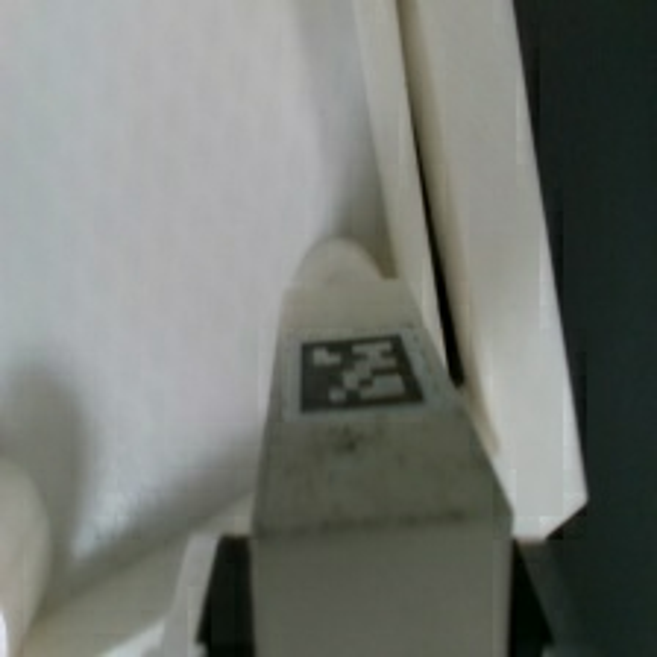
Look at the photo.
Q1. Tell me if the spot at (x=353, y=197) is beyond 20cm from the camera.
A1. no

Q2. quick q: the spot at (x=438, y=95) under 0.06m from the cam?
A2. no

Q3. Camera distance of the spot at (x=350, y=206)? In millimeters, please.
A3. about 136mm

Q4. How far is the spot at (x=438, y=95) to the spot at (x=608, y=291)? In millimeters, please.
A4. about 78mm

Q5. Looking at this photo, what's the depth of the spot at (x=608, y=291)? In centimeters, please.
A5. about 14.6cm

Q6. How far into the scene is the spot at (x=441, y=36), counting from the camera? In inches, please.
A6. about 4.1in

